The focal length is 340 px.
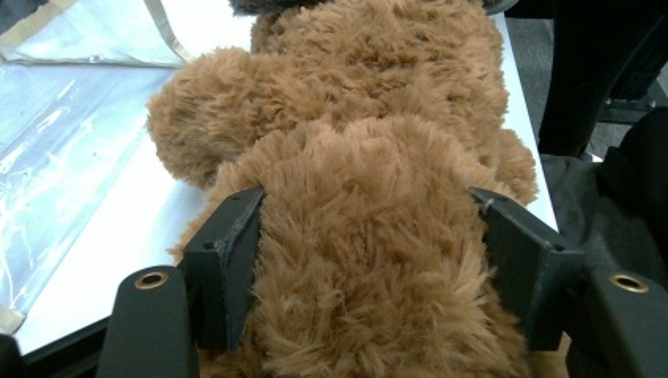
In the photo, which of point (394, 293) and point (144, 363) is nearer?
point (144, 363)

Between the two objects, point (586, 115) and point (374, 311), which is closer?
point (374, 311)

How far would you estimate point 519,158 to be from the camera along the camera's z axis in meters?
0.164

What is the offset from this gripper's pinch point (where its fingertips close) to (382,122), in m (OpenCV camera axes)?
(0.007, -0.030, 0.002)

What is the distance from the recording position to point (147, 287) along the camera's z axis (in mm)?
64

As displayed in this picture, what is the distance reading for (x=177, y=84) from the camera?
16.7cm

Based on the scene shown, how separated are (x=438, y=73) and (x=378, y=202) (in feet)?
0.307

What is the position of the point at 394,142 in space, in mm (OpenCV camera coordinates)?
(18, -14, 105)

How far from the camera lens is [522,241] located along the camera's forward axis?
0.075 m

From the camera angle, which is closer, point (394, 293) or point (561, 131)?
point (394, 293)

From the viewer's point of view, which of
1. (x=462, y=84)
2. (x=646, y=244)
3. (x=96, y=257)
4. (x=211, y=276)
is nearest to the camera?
(x=211, y=276)

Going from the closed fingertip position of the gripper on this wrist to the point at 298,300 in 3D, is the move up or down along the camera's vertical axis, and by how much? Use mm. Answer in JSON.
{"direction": "down", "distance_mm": 18}

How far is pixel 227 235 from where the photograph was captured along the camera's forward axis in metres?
0.072

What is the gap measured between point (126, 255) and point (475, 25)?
0.765 ft

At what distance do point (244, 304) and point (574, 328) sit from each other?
0.228 ft

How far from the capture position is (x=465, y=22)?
0.166 metres

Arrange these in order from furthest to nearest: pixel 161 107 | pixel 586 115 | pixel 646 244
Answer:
pixel 586 115
pixel 646 244
pixel 161 107

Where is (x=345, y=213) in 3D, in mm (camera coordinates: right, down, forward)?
(3, 6, 88)

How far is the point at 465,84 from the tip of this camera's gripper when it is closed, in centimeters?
8.3

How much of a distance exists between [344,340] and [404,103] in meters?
0.100

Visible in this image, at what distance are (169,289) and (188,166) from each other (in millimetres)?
133

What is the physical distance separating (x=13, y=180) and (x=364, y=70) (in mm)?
268

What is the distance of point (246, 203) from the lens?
88 millimetres

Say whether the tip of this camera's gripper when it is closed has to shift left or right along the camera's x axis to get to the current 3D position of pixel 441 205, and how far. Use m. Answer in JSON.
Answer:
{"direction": "right", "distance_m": 0.019}

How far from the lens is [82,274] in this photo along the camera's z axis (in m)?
0.200

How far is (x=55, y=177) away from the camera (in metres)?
0.247

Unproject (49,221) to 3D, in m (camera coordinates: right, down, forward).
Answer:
(-0.188, 0.021, 0.224)
